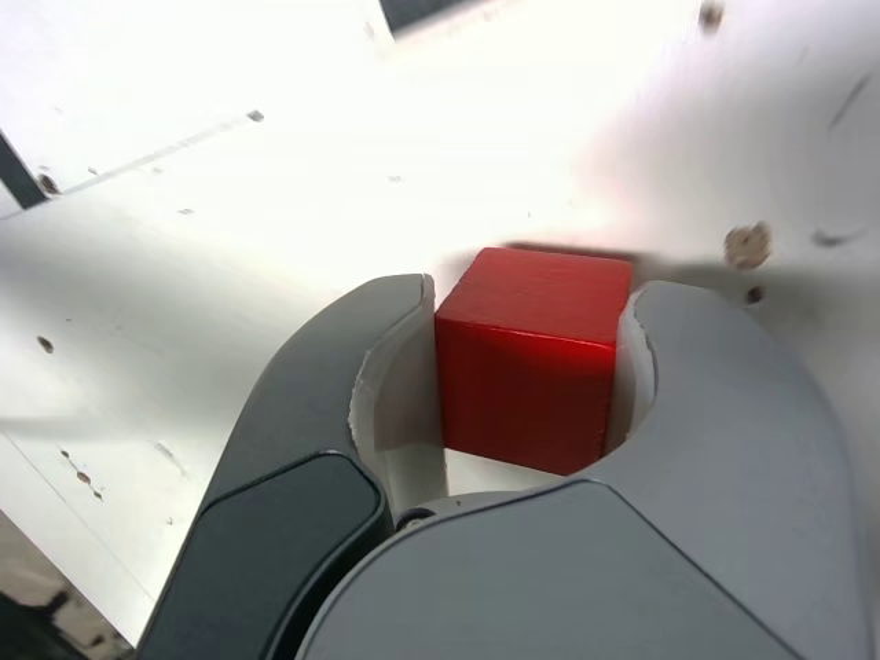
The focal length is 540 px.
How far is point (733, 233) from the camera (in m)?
0.138
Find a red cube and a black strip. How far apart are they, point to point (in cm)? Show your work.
Red cube: pixel (527, 323), depth ≈ 11.3 cm
Black strip: pixel (22, 193), depth ≈ 22.2 cm
Offset in the image plane ≈ 20.0 cm
Depth offset = 22.2 - 11.3 = 10.9 cm
Total distance = sqrt(offset in the image plane^2 + depth offset^2) = sqrt(20.0^2 + 10.9^2) = 22.8 cm
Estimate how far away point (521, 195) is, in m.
0.152
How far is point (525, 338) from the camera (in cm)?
11.1
